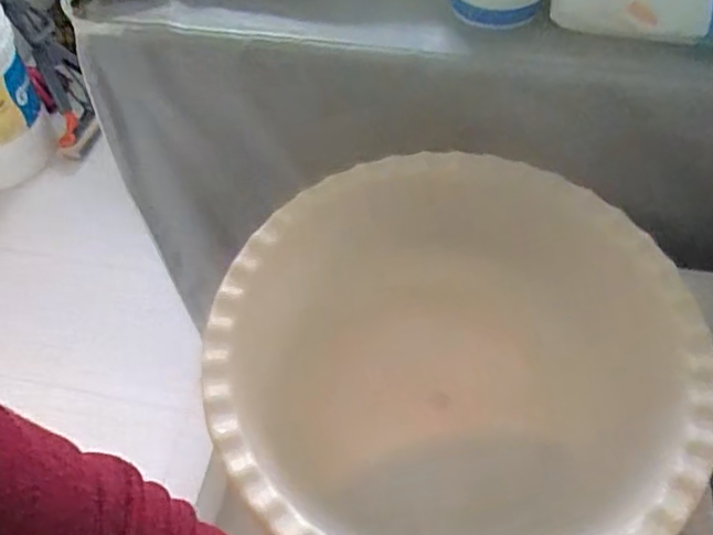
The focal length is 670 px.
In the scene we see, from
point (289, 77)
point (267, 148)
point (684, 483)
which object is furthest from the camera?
point (267, 148)

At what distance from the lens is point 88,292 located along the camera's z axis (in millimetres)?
1554

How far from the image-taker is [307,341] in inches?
18.80

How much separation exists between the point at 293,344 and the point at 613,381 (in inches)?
8.32

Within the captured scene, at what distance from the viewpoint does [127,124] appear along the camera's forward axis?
572mm

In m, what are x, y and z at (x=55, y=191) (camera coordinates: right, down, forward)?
(-0.724, -0.184, 1.598)

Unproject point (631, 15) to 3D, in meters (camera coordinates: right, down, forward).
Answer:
(0.183, -0.167, 0.451)

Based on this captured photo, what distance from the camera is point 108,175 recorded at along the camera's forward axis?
63.25 inches

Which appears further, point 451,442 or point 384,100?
point 384,100

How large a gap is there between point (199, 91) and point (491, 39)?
8.83 inches

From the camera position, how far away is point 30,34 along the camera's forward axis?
4.991 feet

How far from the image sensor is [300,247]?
477 millimetres

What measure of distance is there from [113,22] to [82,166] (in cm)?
123.3

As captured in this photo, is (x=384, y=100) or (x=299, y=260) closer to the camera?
(x=299, y=260)

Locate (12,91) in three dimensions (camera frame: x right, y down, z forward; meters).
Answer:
(-0.761, -0.391, 1.467)

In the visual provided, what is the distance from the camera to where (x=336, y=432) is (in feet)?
1.520

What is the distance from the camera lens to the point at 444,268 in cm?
51.0

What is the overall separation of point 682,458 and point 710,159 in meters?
0.228

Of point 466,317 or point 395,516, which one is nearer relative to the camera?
point 395,516

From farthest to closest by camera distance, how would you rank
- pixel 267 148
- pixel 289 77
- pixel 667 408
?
pixel 267 148, pixel 289 77, pixel 667 408

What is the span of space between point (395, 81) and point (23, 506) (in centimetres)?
38.9

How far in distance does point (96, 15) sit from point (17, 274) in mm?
1190

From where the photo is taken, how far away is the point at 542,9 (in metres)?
0.478
